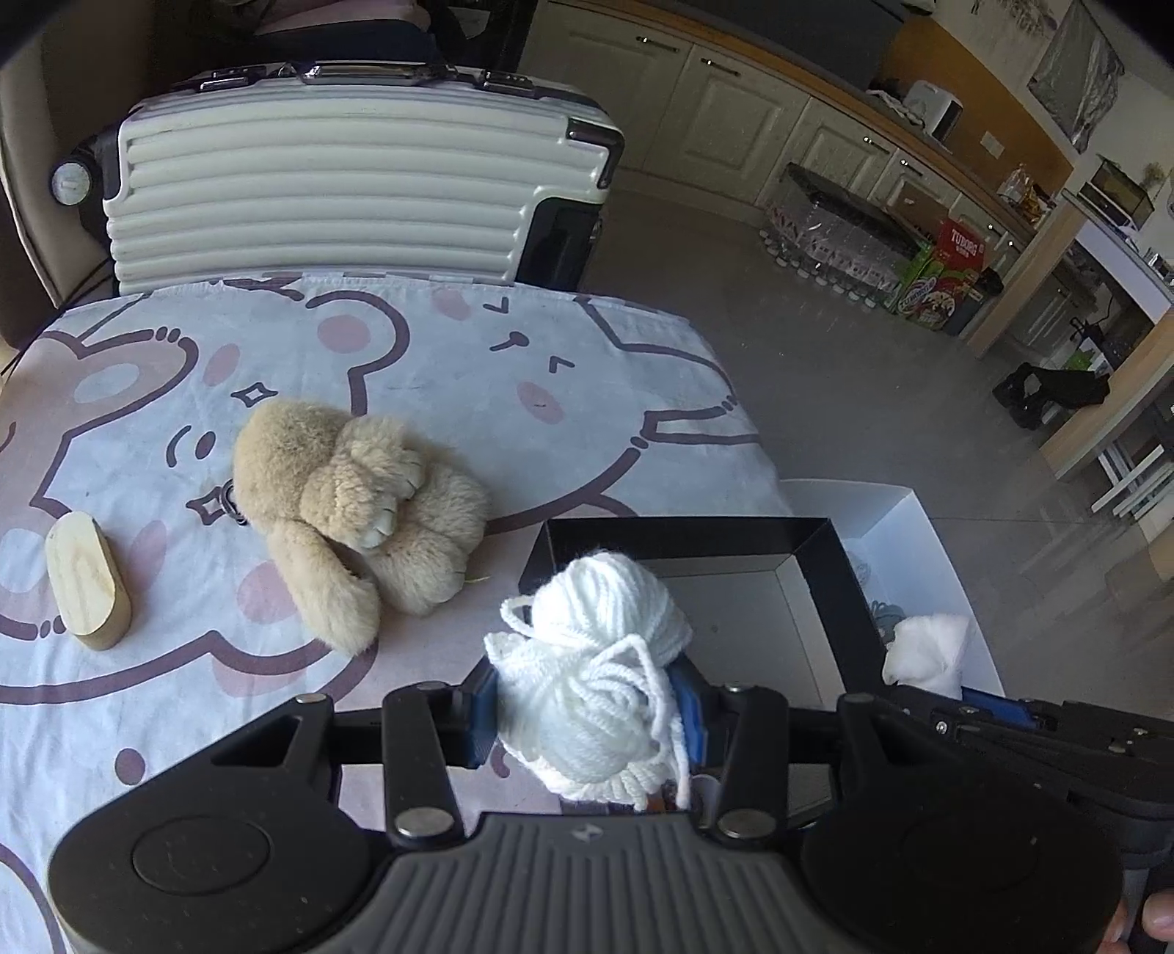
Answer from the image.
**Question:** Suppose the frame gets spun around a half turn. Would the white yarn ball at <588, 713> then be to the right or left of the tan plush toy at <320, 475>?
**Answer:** left

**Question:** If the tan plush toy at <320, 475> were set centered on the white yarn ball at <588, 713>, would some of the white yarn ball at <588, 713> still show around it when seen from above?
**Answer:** no

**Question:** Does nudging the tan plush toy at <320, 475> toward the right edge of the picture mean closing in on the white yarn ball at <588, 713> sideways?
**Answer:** yes

